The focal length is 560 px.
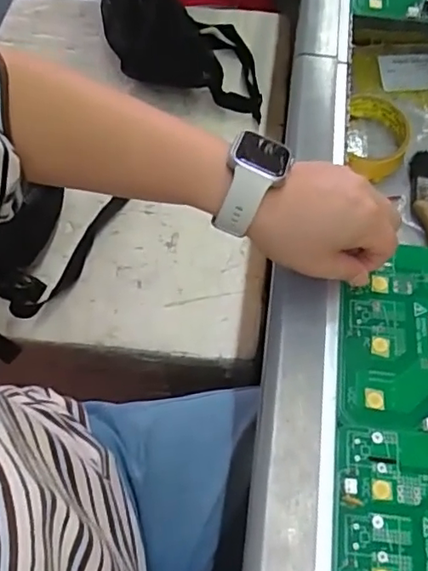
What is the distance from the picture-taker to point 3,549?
255 mm

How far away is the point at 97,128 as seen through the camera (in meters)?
0.344

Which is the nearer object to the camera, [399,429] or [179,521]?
[399,429]

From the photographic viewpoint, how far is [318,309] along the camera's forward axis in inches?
15.33

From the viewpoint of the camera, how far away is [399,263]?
1.365ft

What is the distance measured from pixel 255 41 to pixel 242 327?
1.562 ft

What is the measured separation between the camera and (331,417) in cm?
36.5

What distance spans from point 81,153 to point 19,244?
31.5cm

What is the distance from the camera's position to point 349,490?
34.9cm

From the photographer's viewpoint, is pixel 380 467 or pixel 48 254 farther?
pixel 48 254

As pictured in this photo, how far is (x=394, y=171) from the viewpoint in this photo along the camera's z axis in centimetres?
54.3

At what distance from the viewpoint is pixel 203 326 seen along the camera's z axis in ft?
2.076

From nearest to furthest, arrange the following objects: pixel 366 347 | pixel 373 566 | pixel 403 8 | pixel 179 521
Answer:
pixel 373 566 → pixel 366 347 → pixel 179 521 → pixel 403 8

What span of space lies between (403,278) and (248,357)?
0.252 m

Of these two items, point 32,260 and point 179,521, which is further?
point 32,260

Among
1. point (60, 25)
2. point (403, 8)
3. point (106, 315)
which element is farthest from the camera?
point (60, 25)

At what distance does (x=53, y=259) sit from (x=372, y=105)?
399mm

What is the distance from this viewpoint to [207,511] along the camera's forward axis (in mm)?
489

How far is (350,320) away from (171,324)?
27.9 cm

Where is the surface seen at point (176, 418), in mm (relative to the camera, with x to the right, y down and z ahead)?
(-34, 121, 536)

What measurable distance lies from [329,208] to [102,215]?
0.428m

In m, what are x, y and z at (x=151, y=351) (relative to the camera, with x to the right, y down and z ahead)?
(-0.068, 0.071, 0.630)

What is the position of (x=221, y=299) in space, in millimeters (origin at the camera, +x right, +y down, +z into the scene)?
(9, 15, 646)
